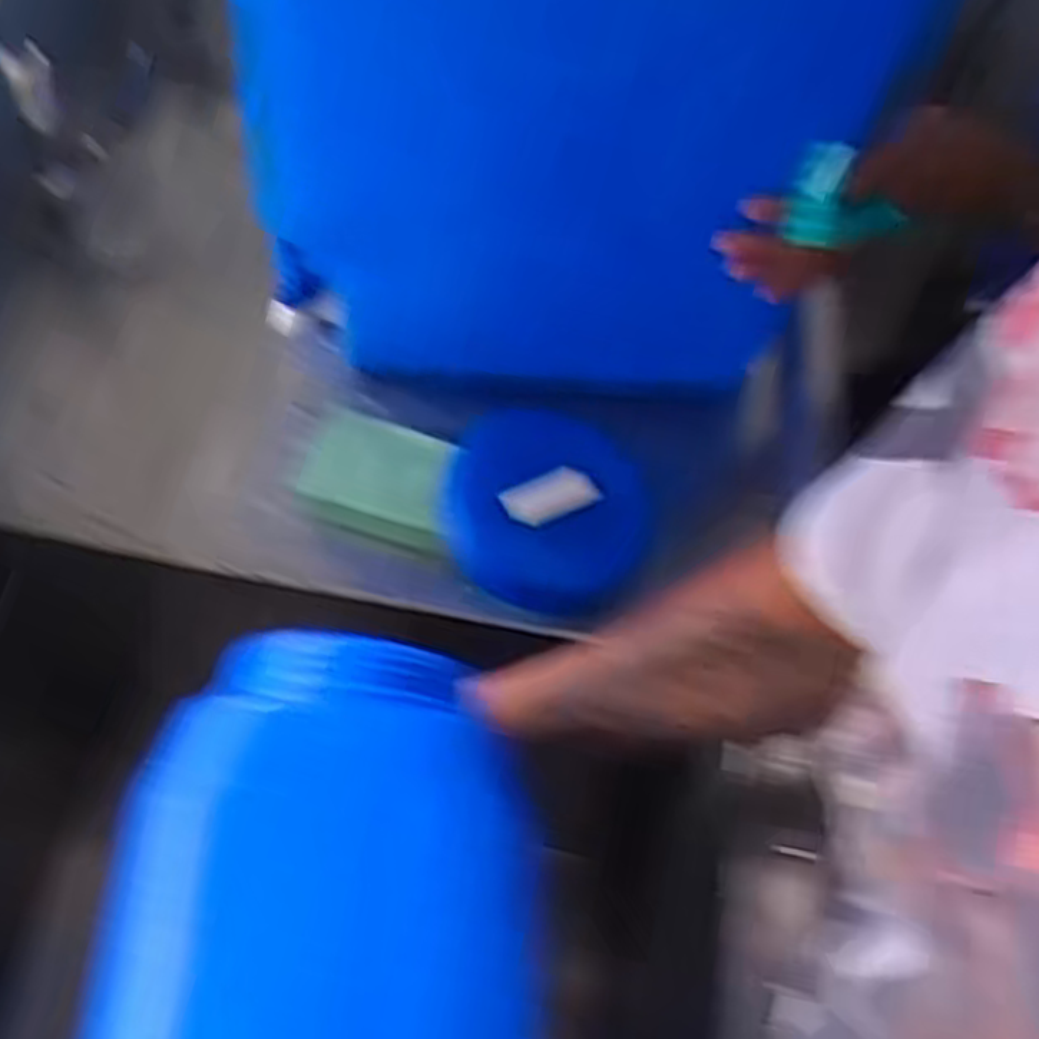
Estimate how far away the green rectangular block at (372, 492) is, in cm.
65.5
